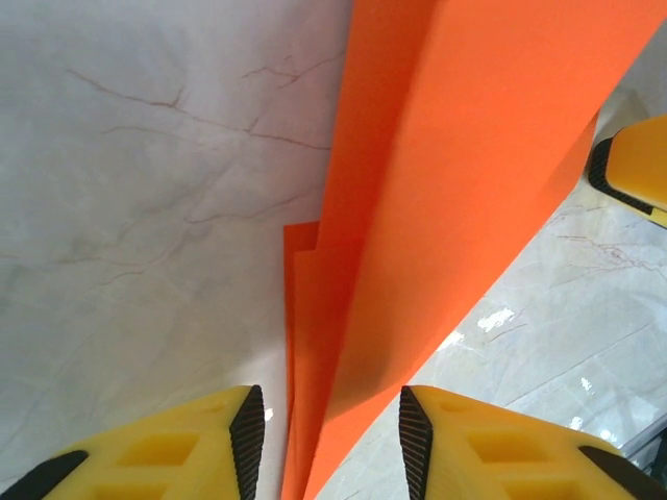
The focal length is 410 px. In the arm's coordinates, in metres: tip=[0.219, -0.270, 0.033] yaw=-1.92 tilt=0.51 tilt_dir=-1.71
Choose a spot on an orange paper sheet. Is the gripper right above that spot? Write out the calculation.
Orange paper sheet: pixel (471, 98)
Where the gripper would land: (306, 375)
Error right in the image ≈ 0.036 m
Error up in the image ≈ 0.065 m
Image right, in the arm's axes = (cos(yaw), sin(yaw)) = (cos(-1.92), sin(-1.92)) = (-0.342, -0.940)
Image up, in the arm's axes = (-sin(yaw), cos(yaw)) = (0.940, -0.342)
Move = error right × image right + error up × image up = 0.036 × (-0.342, -0.940) + 0.065 × (0.940, -0.342) = (0.049, -0.056) m
Goal = tip + move = (0.219, -0.270) + (0.049, -0.056) = (0.268, -0.326) m
Distance to move = √(0.049² + (-0.056)²) = 0.074 m
Lined up (within 0.02 m)? 0.074 ≥ 0.02, so no
